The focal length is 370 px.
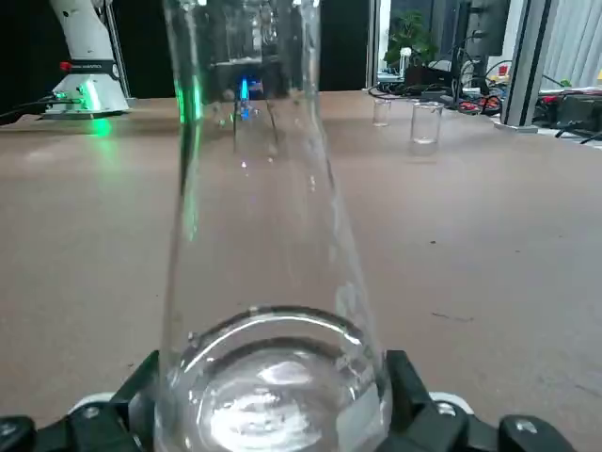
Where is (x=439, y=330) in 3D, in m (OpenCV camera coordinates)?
(0.069, 0.051, 0.181)

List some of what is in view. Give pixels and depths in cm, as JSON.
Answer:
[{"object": "conical flask", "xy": [274, 236], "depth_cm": 25.4}]

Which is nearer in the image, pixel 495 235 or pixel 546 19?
pixel 495 235

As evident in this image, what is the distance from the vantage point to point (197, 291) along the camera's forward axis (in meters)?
0.212

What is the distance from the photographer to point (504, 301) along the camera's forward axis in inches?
7.92

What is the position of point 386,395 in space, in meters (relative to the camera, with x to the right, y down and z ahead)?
(0.031, 0.062, 0.135)

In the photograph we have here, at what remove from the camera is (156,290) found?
22.0cm

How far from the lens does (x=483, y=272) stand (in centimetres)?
22.9

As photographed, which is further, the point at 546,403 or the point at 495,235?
the point at 495,235

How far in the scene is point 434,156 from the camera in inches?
20.08

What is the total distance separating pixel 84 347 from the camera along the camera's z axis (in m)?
0.176

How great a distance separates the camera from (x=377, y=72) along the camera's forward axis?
1.768m

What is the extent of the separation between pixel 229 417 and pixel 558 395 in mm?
128

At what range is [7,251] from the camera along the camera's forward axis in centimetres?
27.2

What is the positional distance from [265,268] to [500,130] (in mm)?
647

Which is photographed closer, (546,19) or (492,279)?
(492,279)

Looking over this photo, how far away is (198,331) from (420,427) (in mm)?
119

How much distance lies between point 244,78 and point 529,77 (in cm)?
59.7
